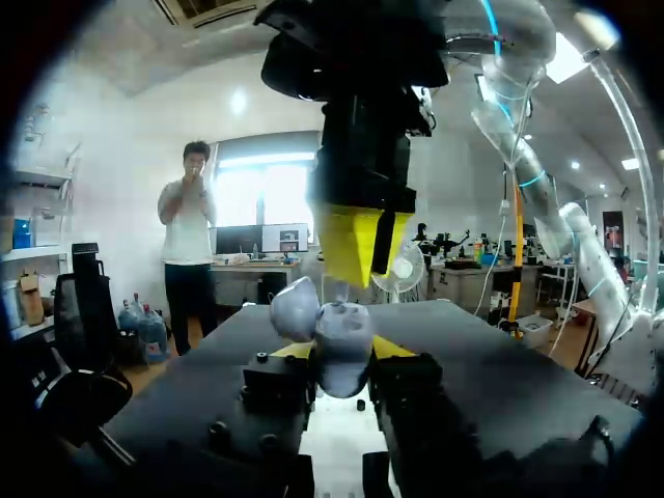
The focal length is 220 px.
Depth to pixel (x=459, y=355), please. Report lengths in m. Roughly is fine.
Estimated at 0.32m.
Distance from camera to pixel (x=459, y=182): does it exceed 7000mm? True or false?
false
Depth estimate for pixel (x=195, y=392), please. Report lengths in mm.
210mm from the camera.
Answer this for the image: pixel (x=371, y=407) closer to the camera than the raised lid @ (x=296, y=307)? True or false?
false
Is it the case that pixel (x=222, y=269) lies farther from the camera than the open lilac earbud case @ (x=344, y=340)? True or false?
true
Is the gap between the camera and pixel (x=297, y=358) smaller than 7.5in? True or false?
true
